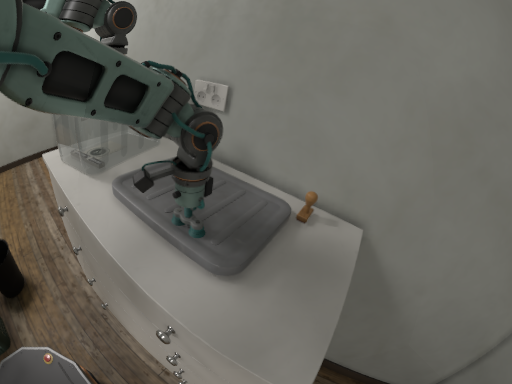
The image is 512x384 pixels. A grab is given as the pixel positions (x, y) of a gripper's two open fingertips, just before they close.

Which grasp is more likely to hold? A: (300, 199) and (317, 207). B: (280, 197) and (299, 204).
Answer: A

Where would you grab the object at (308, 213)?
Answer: [[300, 198], [318, 207]]

